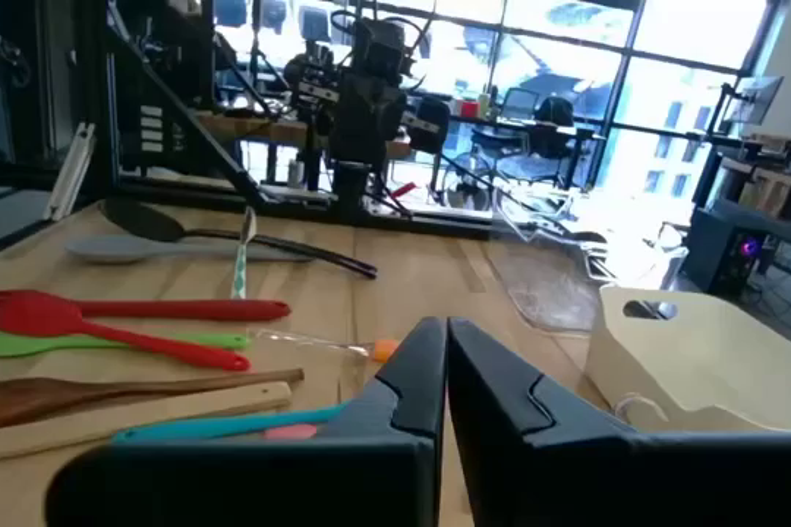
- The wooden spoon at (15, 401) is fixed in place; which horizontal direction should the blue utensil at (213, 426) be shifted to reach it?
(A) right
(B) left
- B
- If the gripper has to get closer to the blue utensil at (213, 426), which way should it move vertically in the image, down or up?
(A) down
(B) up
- A
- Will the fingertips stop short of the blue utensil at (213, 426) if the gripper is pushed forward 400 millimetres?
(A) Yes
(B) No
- B
